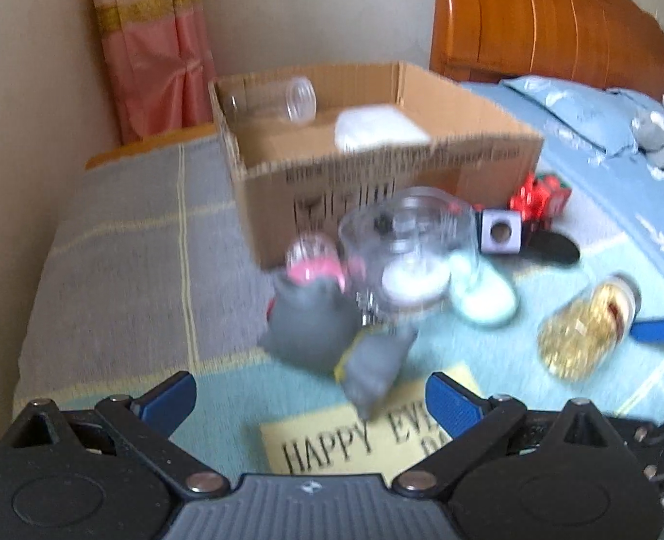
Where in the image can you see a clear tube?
(276, 101)

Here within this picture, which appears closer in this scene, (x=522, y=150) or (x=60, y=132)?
(x=522, y=150)

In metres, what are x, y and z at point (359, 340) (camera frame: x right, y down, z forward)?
(0.013, 0.032, 0.163)

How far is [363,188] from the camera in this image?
222 millimetres

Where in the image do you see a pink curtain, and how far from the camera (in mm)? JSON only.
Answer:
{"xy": [150, 45], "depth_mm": 544}

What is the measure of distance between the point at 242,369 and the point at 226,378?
1.0 cm

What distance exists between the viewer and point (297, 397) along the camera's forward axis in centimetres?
18.0

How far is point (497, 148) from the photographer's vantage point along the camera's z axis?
241 mm

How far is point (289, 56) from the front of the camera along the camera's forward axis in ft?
3.110

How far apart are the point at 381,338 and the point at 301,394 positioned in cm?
5.4

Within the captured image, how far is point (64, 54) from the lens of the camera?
0.378m

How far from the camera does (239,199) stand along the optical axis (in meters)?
0.207

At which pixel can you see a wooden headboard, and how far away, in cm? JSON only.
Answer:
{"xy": [543, 27], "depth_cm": 88.0}

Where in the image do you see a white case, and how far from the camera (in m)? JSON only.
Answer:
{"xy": [377, 126], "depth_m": 0.281}

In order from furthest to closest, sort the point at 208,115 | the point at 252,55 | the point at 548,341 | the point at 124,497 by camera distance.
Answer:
the point at 252,55
the point at 208,115
the point at 548,341
the point at 124,497

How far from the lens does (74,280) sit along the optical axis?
0.227 meters

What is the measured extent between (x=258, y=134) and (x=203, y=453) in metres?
0.315

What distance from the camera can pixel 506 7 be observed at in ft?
2.689

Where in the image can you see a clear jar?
(406, 250)

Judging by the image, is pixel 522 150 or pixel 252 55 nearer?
pixel 522 150

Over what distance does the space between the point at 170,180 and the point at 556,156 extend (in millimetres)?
758

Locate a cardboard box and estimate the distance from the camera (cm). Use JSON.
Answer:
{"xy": [363, 177], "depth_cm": 21.6}

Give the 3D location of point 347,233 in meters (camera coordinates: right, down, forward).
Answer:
(0.010, -0.022, 0.219)
